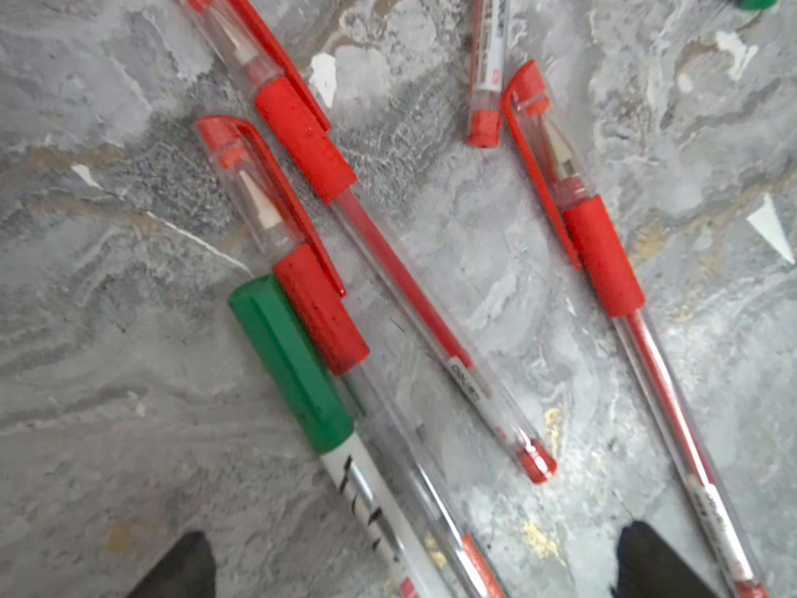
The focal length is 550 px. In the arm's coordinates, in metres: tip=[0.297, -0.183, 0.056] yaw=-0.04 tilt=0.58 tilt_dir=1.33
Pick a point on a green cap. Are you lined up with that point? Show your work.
Green cap: at (292, 364)
Going straight down, the gripper lands at: (394, 472)
Gap right in the picture: about -0.024 m
Gap up in the picture: about 0.026 m
Picture right, in the arm's axes = (cos(yaw), sin(yaw)) = (cos(-0.04), sin(-0.04)) = (0.999, -0.040)
Picture up, in the arm's axes = (-sin(yaw), cos(yaw)) = (0.040, 0.999)
Move = gap right * picture right + gap up * picture up = -0.024 * (0.999, -0.040) + 0.026 * (0.040, 0.999) = (-0.023, 0.027) m
Goal = tip + move = (0.297, -0.183) + (-0.023, 0.027) = (0.274, -0.156) m
Length of the move = sqrt((-0.023)^2 + 0.027^2) = 0.035 m
Lined up (within 0.02 m)? 0.035 >= 0.02, so no
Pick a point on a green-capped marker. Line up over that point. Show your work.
Green-capped marker: at (384, 526)
Going straight down, the gripper lands at: (394, 472)
Gap right in the picture: about -0.003 m
Gap up in the picture: about -0.010 m
Picture right, in the arm's axes = (cos(yaw), sin(yaw)) = (cos(-0.04), sin(-0.04)) = (0.999, -0.040)
Picture up, in the arm's axes = (-sin(yaw), cos(yaw)) = (0.040, 0.999)
Move = gap right * picture right + gap up * picture up = -0.003 * (0.999, -0.040) + (-0.010) * (0.040, 0.999) = (-0.003, -0.010) m
Goal = tip + move = (0.297, -0.183) + (-0.003, -0.010) = (0.294, -0.193) m
Length of the move = sqrt((-0.003)^2 + (-0.010)^2) = 0.010 m
Already lined up (within 0.02 m)? 0.010 < 0.02, so yes
